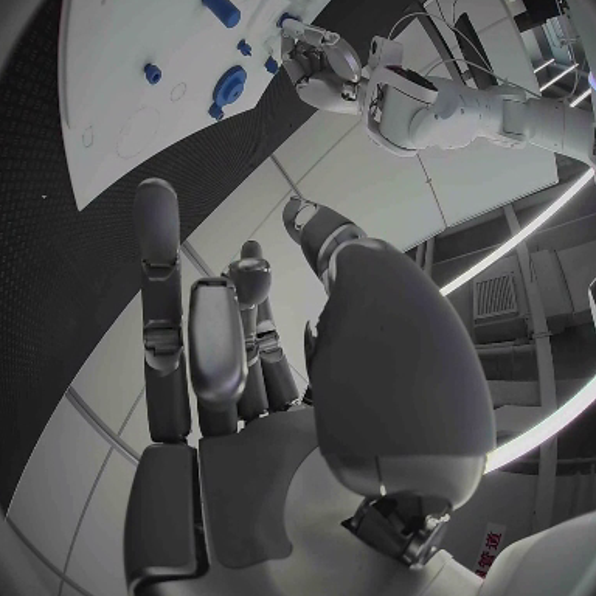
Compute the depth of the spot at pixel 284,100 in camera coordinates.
0.54m.
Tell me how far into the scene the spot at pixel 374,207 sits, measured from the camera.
1.61m.
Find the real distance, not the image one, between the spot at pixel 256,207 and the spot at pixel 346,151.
0.85m.
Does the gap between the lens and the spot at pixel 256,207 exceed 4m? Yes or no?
No.
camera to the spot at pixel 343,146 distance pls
1.52m.
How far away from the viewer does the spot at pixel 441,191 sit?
1.32m.
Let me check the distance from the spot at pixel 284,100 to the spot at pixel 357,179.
1.21m.
